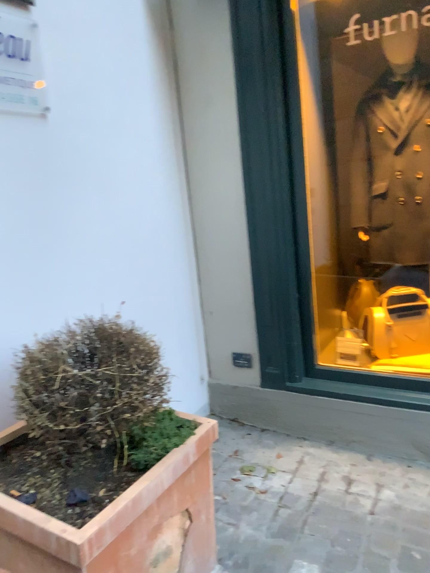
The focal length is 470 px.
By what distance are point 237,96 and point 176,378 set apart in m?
1.40

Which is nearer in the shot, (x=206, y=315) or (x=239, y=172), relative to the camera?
(x=239, y=172)

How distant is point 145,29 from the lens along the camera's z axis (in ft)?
7.05

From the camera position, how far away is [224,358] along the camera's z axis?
8.22 feet

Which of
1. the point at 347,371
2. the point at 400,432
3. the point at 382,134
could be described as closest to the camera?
the point at 400,432

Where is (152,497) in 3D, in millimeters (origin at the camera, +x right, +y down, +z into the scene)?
(-146, 512, 1118)

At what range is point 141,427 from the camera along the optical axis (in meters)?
1.32

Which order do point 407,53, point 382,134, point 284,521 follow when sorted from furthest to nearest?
point 407,53 → point 382,134 → point 284,521

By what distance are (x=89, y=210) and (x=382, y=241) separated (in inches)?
59.5

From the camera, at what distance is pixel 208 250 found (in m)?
2.44

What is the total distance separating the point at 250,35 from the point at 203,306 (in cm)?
130

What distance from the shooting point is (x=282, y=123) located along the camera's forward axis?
2.15 meters

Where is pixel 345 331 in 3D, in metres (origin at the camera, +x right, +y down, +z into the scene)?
(0.75, 0.29, 2.70)

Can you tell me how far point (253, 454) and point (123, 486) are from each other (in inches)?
44.2

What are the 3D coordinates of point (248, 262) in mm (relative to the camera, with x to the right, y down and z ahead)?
(170, -90, 2330)

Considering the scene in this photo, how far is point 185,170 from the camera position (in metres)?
2.37

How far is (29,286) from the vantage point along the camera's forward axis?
5.31 ft

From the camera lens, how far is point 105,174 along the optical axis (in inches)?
75.8

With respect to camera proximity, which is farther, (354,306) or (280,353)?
(354,306)

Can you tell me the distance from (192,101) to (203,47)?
0.24 m

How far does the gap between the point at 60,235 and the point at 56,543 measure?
106cm

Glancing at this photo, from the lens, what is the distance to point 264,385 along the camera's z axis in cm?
242

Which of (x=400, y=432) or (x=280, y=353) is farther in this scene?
(x=280, y=353)
